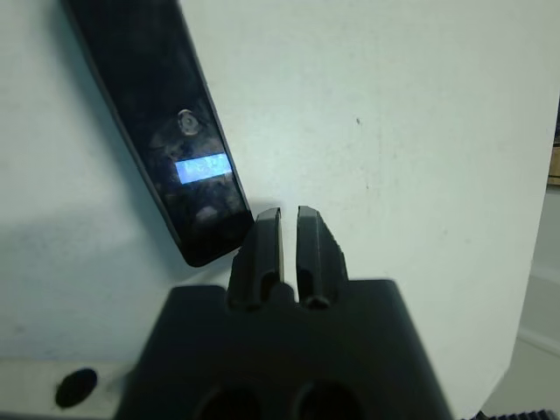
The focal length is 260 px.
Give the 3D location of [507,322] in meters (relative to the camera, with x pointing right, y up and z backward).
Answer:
(0.362, -0.162, -0.424)

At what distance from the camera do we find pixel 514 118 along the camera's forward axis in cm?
25.7

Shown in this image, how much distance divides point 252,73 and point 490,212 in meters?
0.28

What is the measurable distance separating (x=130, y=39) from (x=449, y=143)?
8.01 inches

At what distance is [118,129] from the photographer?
0.248 ft

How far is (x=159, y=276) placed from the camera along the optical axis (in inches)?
3.80

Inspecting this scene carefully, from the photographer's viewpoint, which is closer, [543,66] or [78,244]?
[78,244]

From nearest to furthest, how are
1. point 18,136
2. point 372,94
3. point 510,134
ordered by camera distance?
point 18,136 < point 372,94 < point 510,134

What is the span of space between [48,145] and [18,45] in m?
0.03

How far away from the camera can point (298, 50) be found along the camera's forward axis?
0.11 m

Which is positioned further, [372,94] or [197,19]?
[372,94]

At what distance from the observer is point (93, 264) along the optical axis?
0.08 meters

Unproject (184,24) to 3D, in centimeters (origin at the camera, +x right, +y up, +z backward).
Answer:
(-3.2, 6.1, -7.8)

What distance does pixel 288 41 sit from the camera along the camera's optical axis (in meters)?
0.10

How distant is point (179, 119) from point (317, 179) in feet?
0.22

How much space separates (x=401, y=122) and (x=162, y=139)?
13.5 centimetres

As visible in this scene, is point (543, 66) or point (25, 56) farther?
point (543, 66)

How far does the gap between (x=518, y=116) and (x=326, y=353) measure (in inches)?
13.40

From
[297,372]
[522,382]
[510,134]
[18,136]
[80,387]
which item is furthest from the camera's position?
[522,382]

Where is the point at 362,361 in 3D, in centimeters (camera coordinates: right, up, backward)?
(1.3, -2.5, -4.7)

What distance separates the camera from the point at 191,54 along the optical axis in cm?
8.1

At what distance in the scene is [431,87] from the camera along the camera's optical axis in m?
0.17

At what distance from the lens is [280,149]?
0.11 metres
